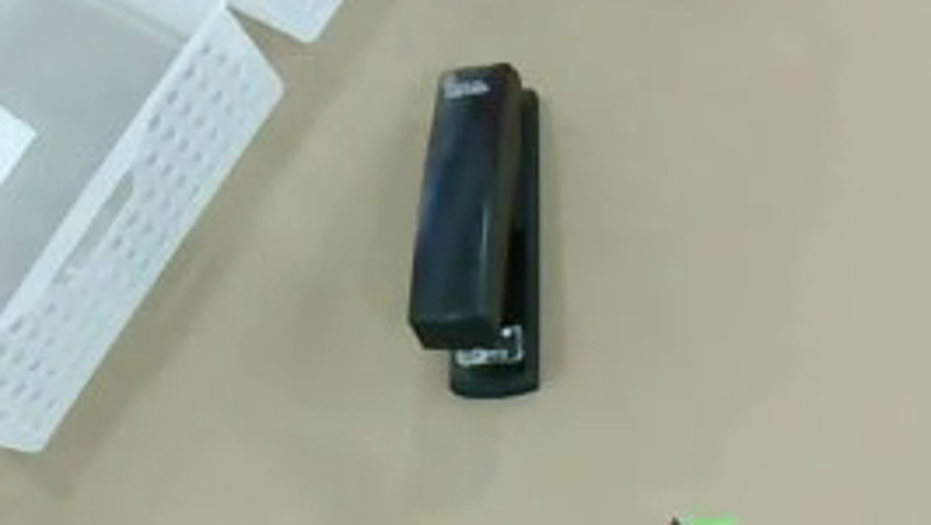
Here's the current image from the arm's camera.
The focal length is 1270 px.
Question: How much distance separates the camera from the black stapler (centimeters)?
Answer: Approximately 41.2 centimetres.

Question: Estimate the physical length of the black stapler from the picture. I need it in centimeters.
Answer: It comes to about 11.9 centimetres.

